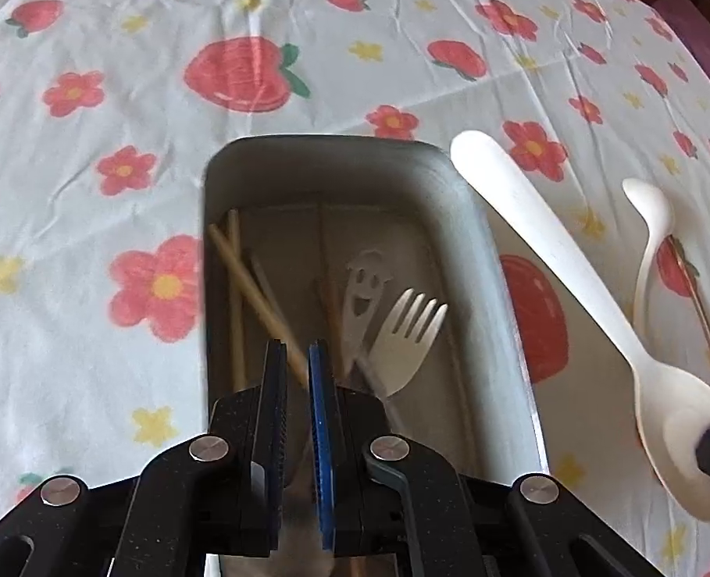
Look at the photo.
Need depth of point (x=290, y=0) from the camera. about 33.4 centimeters
Please identify which of point (x=604, y=407) and point (x=35, y=376) is nearest the camera. point (x=35, y=376)
What's the depth to point (x=519, y=48)? about 37.7 centimeters
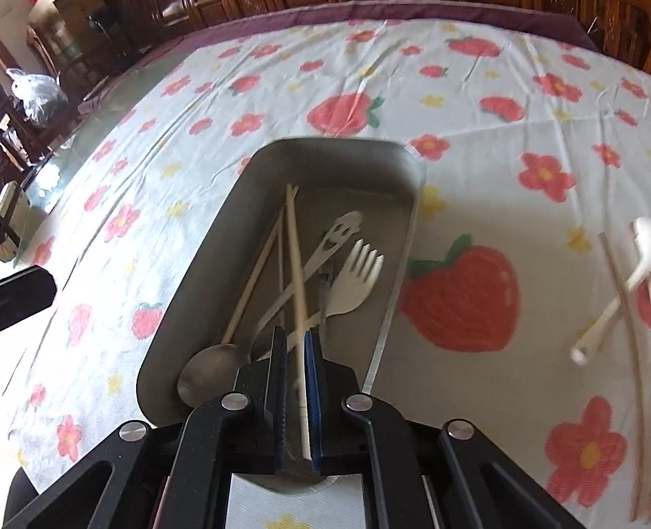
Need depth of point (x=509, y=317) from the camera. about 17.9 centimeters
Please identify which of point (x=196, y=180) and point (x=163, y=476) is nearest the camera. point (x=163, y=476)
What's the depth to point (x=203, y=41)? about 99.8 centimeters
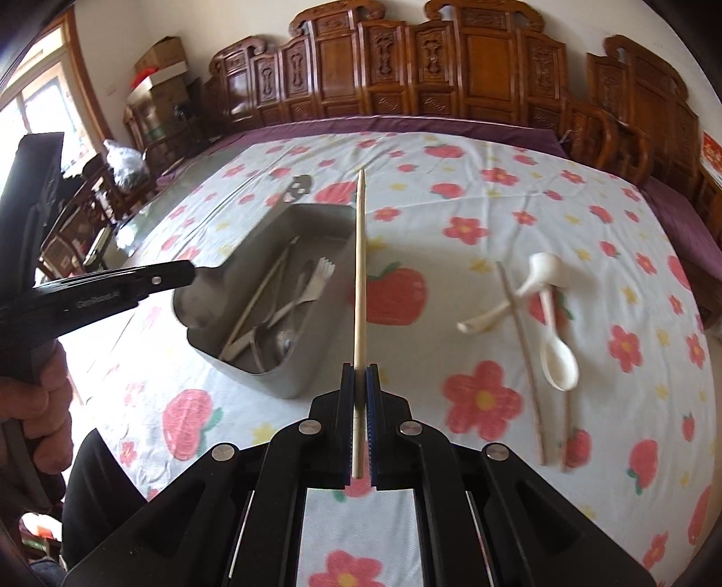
Need depth of point (x=257, y=302) from the camera. about 30.2 centimeters
Please identify which of point (x=220, y=376) and point (x=161, y=132) is nearest the camera. point (x=220, y=376)
What's the depth to point (x=549, y=346)? about 21.3 centimeters
